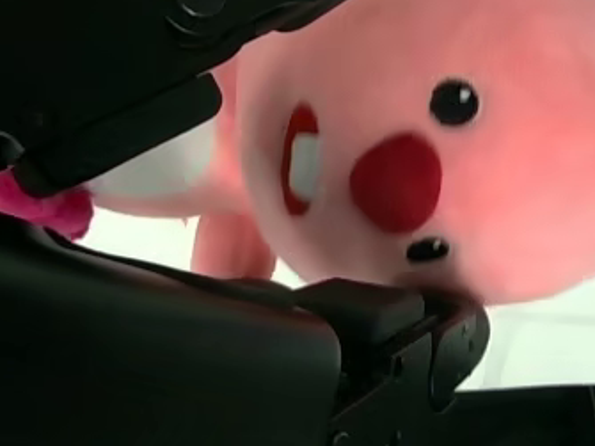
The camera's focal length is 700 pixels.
Point to the doll. Answer: [498, 87]
